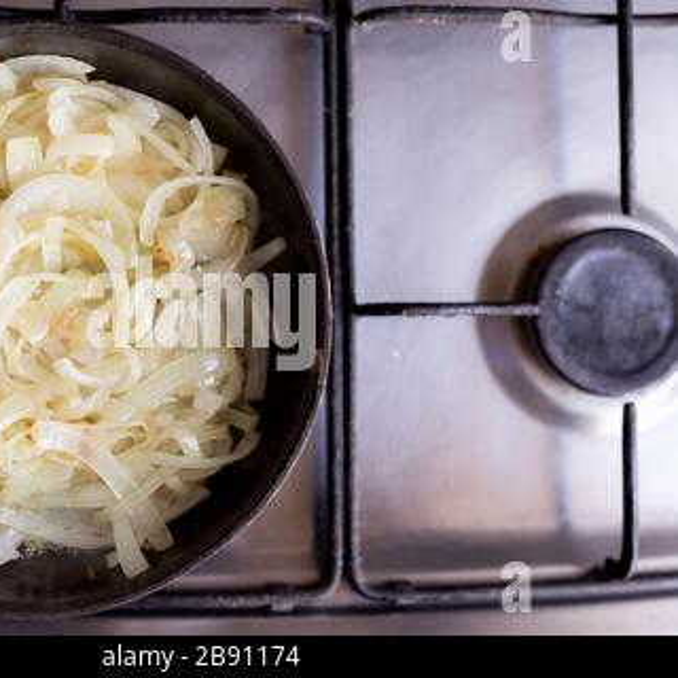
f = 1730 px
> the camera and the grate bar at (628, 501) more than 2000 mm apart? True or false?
false
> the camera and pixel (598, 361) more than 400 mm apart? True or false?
true
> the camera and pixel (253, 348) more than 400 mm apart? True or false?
true
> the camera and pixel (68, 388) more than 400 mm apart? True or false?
true
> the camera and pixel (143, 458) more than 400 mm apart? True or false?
true
